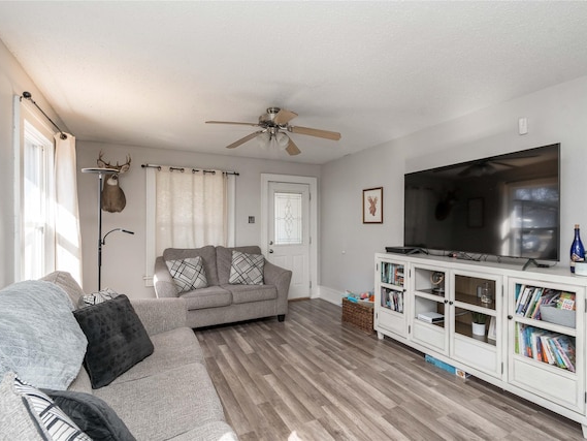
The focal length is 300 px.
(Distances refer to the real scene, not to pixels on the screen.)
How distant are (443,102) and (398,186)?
1.24 meters

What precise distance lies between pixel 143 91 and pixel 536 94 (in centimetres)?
318

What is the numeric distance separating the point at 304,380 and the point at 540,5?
2808 mm

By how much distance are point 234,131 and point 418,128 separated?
2085 mm

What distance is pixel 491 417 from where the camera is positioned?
1995mm

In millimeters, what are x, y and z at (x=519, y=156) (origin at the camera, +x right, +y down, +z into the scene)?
(1756, -497, 2325)

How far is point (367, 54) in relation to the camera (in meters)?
1.90

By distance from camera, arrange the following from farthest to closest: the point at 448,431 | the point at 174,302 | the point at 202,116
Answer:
the point at 202,116 → the point at 174,302 → the point at 448,431

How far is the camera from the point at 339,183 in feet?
16.0

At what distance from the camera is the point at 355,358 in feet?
9.43

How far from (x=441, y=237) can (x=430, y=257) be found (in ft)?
0.75

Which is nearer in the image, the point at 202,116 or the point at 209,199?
the point at 202,116

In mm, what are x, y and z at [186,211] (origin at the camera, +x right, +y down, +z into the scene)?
(-1535, -133, 4356)

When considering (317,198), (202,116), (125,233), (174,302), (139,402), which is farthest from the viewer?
(317,198)

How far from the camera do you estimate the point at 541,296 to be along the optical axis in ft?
6.82

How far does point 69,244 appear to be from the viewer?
2899mm

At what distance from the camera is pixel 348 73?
2.15m

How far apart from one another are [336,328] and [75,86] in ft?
11.5

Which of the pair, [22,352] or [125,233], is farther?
[125,233]

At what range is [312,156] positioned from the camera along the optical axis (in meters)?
4.71

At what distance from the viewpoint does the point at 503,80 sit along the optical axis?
225cm

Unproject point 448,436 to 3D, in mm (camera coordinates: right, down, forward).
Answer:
(939, 1308, 1821)

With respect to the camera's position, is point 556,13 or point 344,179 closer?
point 556,13
